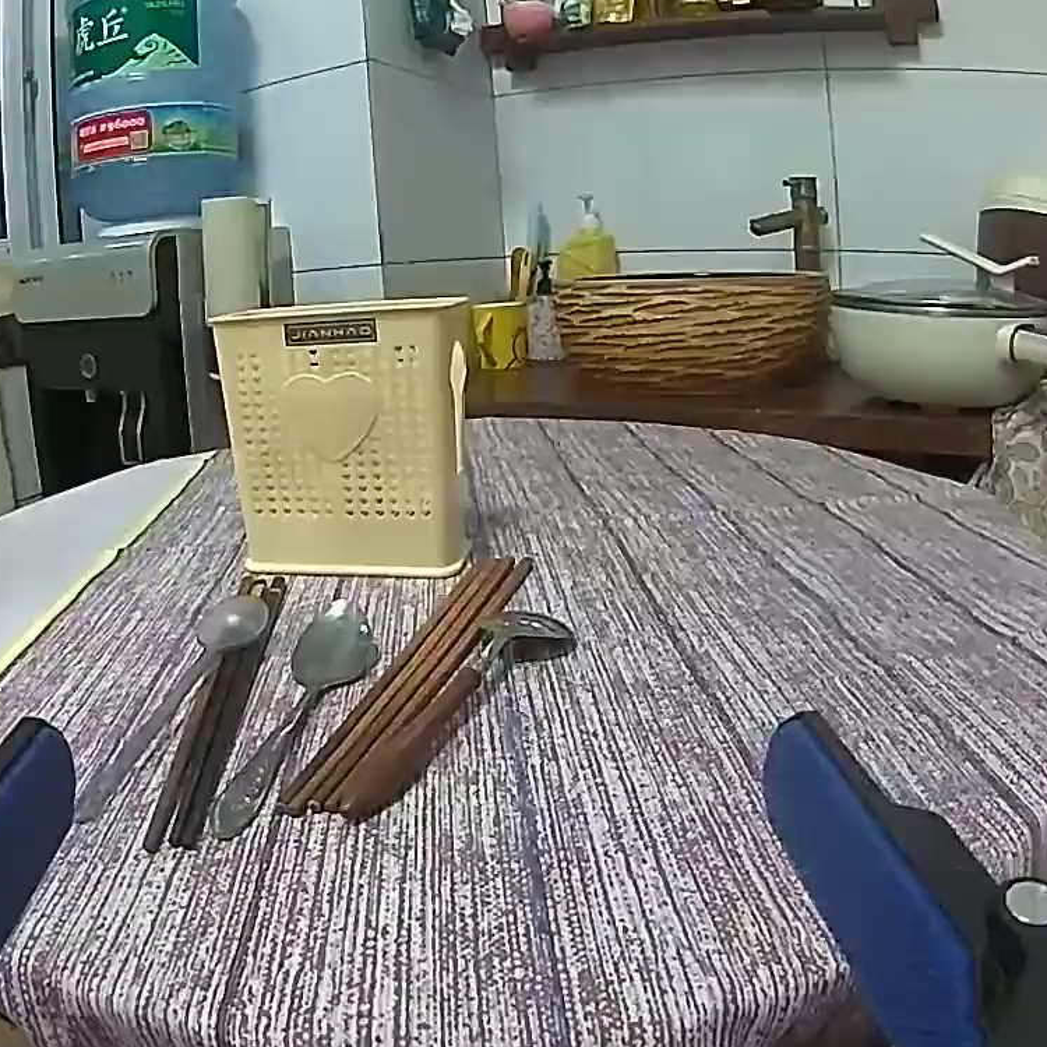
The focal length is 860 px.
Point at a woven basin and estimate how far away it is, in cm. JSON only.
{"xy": [695, 331], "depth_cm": 95.9}
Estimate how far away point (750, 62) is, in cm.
119.8
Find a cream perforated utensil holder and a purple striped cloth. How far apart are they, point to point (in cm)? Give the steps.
Cream perforated utensil holder: pixel (346, 443), depth ≈ 47.9 cm
Purple striped cloth: pixel (626, 834), depth ≈ 25.2 cm
Gap across the image ≈ 17.0 cm
Depth gap = 47.9 - 25.2 = 22.7 cm
Straight-line distance = √(gap across the image² + depth gap²) = √(17.0² + 22.7²) = 28.4 cm
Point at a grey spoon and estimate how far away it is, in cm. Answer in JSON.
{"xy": [214, 652], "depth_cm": 39.5}
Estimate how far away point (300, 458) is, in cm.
48.9
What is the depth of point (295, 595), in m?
0.476
